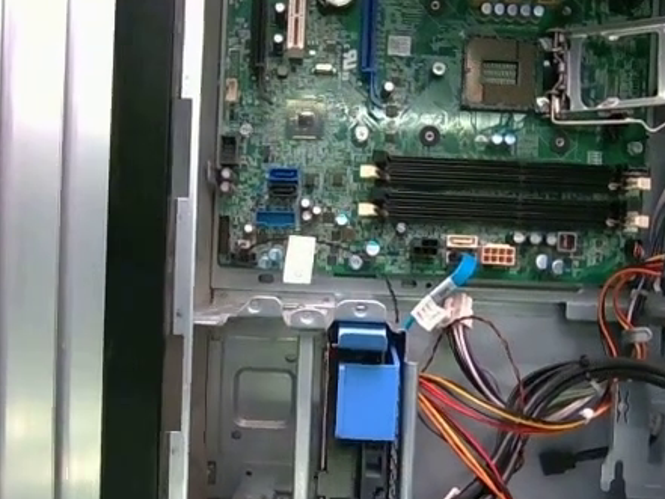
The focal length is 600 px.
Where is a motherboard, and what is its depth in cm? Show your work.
Location: (418, 119)
Endpoints: (220, 104), (652, 104)
Size in the image = 652 - 220 = 432 px
Real size: about 23.8 cm
Depth = focal length * real size / size in the image = 600 * 23.8 / 432 = 33.1 cm
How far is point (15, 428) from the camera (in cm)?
36.7
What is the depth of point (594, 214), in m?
0.338
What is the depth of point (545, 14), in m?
0.339
